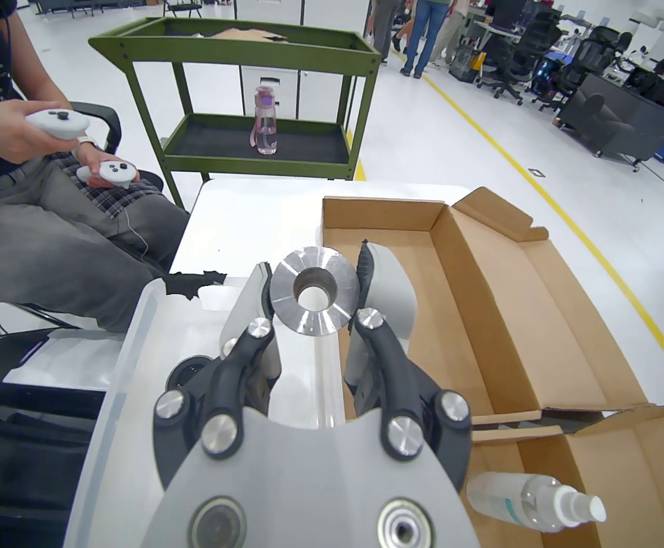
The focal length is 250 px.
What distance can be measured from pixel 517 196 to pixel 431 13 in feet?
8.76

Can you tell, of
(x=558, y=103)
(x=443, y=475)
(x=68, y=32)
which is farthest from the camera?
(x=68, y=32)

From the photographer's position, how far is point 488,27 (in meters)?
2.81

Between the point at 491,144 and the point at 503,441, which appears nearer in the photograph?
the point at 503,441

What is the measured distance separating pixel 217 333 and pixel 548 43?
4.60m

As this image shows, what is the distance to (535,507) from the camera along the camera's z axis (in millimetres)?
158

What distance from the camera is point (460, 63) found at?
3262mm

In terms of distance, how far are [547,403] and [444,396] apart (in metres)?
0.28

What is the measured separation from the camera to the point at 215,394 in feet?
0.22

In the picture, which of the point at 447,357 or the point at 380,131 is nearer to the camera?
the point at 447,357

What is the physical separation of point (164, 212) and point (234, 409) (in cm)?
63.9

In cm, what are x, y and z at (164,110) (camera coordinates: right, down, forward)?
(-128.7, -126.9, 196.6)

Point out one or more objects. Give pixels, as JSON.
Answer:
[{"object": "ring", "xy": [314, 322]}]

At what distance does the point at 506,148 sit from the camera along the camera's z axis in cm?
209.3

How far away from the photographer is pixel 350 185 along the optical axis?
53.5 cm

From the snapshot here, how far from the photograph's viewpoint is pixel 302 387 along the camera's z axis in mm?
295

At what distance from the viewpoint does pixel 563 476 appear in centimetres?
20.6

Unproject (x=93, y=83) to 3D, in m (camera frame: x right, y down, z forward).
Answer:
(-2.163, -1.724, 2.164)
